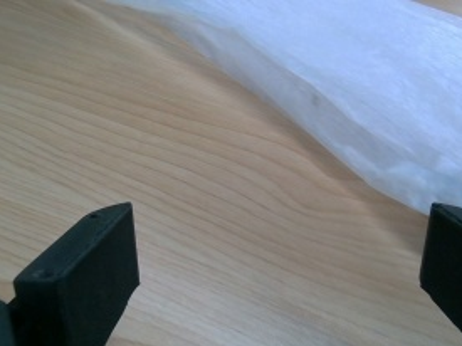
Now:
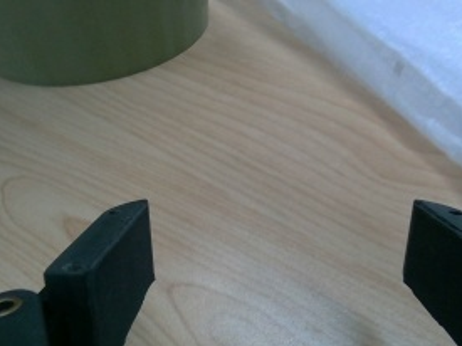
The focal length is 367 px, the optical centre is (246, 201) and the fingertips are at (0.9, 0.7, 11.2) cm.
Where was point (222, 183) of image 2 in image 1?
[149, 228]
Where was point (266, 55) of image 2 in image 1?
[196, 93]
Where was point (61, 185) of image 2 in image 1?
out of view
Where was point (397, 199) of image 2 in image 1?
[320, 228]
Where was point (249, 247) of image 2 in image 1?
[175, 293]
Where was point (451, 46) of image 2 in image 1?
[369, 74]
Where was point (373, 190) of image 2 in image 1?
[297, 222]
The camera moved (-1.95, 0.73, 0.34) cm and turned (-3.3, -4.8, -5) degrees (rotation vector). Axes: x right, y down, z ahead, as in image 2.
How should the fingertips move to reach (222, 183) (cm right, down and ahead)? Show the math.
Match in image 1: (149, 228)
Lens distortion: small
Without the rotation = (149, 228) rotated by (3.3, 4.8, 5) degrees = (180, 199)
Disparity in x = 180 - 222 = -42 px
Pixels from centre = 180 - 246 = -66 px
Depth = (focal length * move right - pixels from centre * move ahead) / disparity = (367 * (-1.95) - (-66) * 0.34) / (-42) = (-715.65 - (-22.44)) / (-42) = -693.21 / (-42) = 16.5 cm
Right of the camera = (x - centre x) * depth / focal length = (222 - 246) * 16.5 / 367 = -1.1 cm
Down from the camera = (y - centre y) * depth / focal length = (183 - 201) * 16.5 / 367 = -0.8 cm
Offset = (right, down, depth) - fingertips = (-1.1, -0.8, 16.5) - (0.9, 0.7, 11.2) = (-2.0, -1.5, 5.3) cm
If I closed now, would that point be between the fingertips? no
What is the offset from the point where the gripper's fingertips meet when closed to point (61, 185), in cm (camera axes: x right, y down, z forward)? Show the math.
Match in image 1: out of view, so can't triangulate
Estimated depth: about 16.5 cm
Right of the camera = (x - centre x) * depth / focal length = (61 - 246) * 16.5 / 367 = -8.3 cm
Down from the camera = (y - centre y) * depth / focal length = (185 - 201) * 16.5 / 367 = -0.7 cm
Offset = (right, down, depth) - fingertips = (-8.3, -0.7, 16.5) - (0.9, 0.7, 11.2) = (-9.2, -1.4, 5.3) cm
If I closed now, would that point be between the fingertips? no
